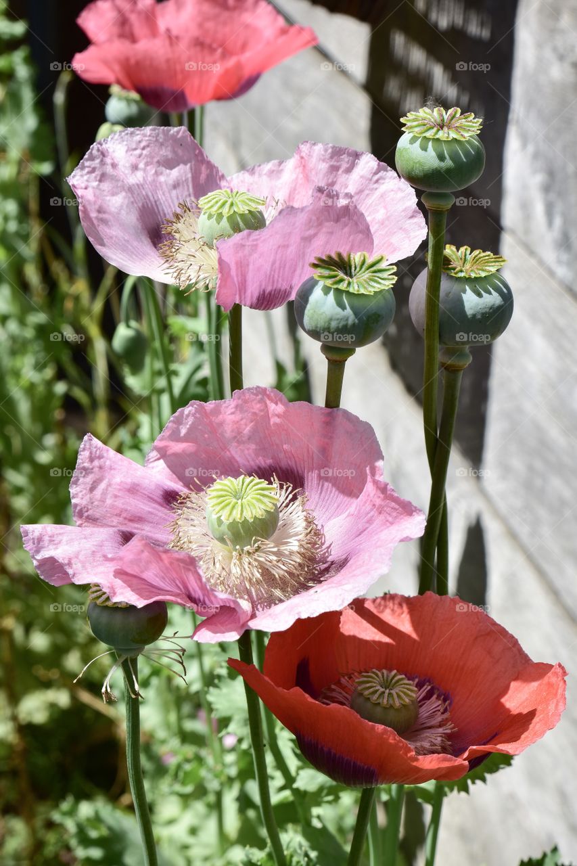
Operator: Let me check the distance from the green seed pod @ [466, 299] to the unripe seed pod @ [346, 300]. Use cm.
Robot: 3.3 centimetres
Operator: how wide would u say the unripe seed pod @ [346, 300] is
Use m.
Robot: 0.027 metres
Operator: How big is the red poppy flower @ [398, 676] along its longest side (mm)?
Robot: 88 millimetres
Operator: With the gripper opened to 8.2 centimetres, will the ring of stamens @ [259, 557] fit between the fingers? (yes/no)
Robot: Yes
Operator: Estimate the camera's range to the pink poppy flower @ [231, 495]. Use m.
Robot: 0.381 metres
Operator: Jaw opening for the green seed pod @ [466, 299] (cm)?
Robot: 2.6 centimetres
